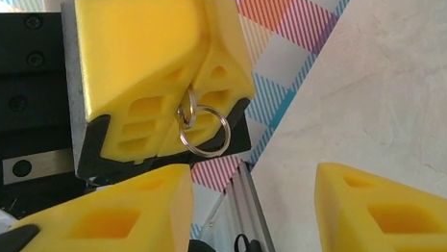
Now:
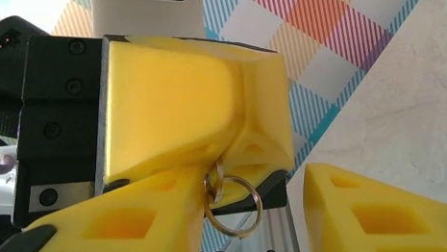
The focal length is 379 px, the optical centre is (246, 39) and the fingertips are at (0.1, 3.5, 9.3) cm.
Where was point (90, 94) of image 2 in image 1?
[53, 65]
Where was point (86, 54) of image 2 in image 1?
[44, 28]
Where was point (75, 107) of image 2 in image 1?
[39, 78]
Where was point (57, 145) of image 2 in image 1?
[25, 117]
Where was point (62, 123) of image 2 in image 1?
[28, 96]
